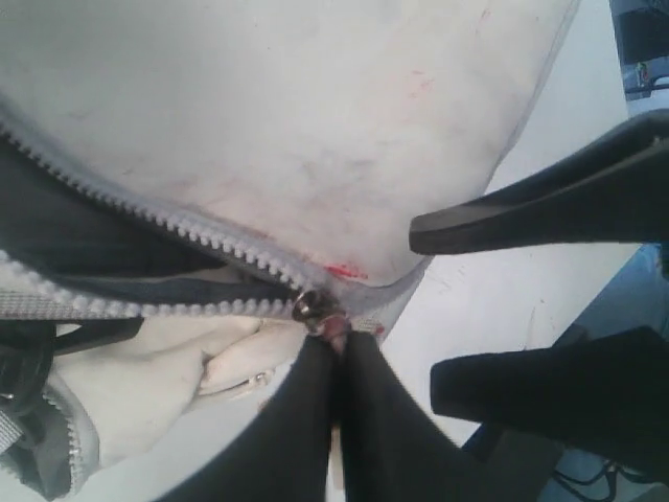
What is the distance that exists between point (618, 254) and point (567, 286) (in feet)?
0.435

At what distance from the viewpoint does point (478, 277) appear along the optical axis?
17.82 inches

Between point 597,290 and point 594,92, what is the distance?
225 millimetres

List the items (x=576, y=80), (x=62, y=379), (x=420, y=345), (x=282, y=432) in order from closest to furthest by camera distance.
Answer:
(x=282, y=432), (x=62, y=379), (x=420, y=345), (x=576, y=80)

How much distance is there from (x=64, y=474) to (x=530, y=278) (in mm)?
430

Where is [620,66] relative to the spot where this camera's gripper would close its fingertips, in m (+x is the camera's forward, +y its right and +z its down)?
(0.514, 0.349, -0.229)

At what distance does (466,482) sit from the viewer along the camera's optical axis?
2.54 inches

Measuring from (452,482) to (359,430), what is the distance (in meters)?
0.022

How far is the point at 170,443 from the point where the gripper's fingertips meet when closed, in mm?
204

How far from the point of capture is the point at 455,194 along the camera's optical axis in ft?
1.279

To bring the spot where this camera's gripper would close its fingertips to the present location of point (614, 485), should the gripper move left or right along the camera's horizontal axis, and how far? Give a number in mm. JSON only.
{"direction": "right", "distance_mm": 278}

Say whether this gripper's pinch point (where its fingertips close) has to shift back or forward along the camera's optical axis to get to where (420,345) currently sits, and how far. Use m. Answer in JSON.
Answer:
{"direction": "forward", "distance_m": 0.286}

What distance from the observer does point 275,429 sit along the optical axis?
7.6 cm

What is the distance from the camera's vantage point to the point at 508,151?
46.6cm

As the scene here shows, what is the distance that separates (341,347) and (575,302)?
20.80 inches

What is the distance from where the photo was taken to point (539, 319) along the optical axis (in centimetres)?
51.6

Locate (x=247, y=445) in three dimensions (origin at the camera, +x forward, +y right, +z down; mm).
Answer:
(72, -12, 30)

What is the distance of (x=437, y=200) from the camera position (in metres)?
0.376

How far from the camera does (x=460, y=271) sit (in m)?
0.437

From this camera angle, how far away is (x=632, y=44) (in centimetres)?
218.4

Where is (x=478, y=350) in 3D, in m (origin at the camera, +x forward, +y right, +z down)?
(0.452, 0.127, 0.107)

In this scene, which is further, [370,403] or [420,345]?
[420,345]

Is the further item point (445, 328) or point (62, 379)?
point (445, 328)

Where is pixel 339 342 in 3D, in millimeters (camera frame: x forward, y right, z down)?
(108, 1, 24)

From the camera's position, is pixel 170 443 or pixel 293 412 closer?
pixel 293 412

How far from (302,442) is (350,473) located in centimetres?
2.7

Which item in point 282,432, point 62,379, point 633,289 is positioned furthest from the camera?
point 633,289
